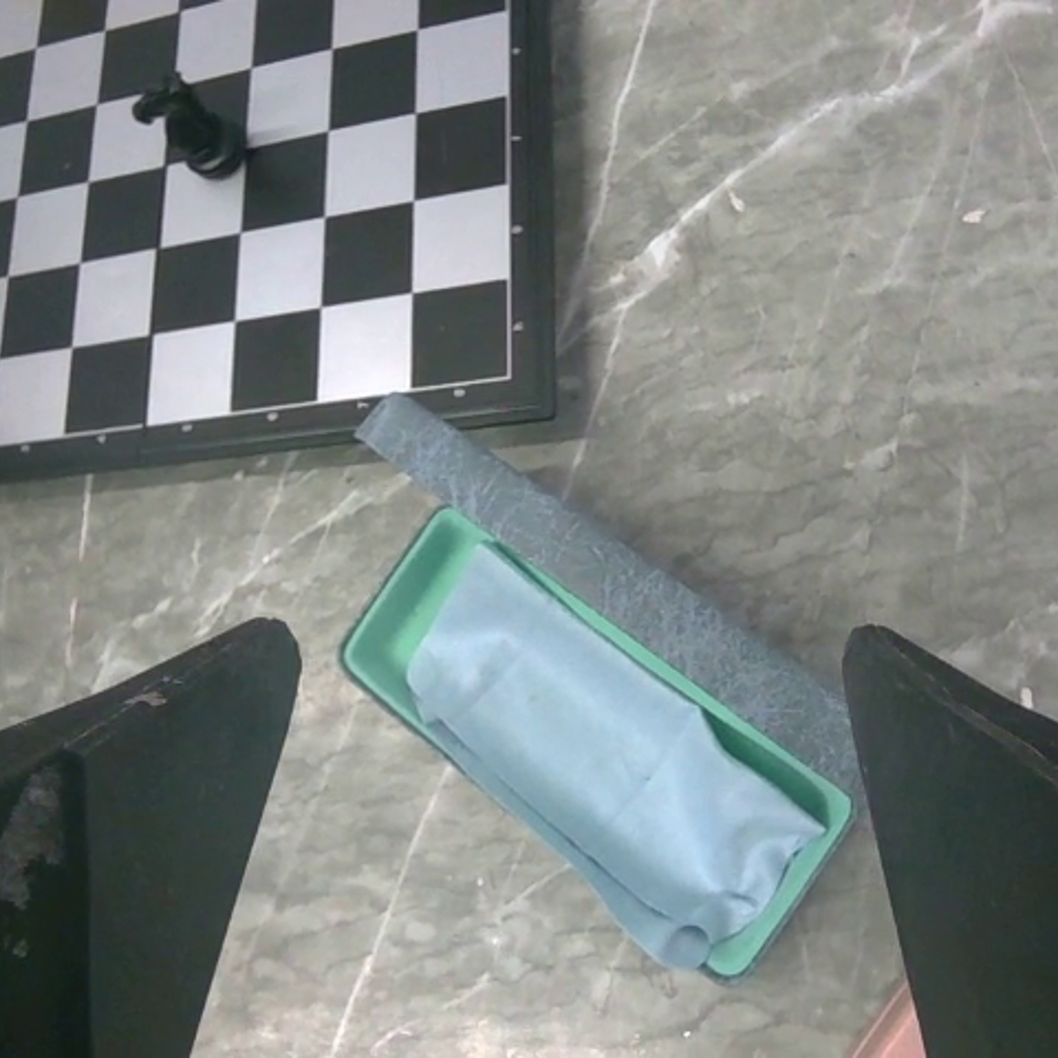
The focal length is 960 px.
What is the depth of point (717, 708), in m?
0.277
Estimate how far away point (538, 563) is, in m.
0.231
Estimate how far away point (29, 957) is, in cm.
8.3
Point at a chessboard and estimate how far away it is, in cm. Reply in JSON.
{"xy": [117, 314], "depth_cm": 36.4}
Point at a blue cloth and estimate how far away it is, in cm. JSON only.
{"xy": [585, 743], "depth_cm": 29.7}
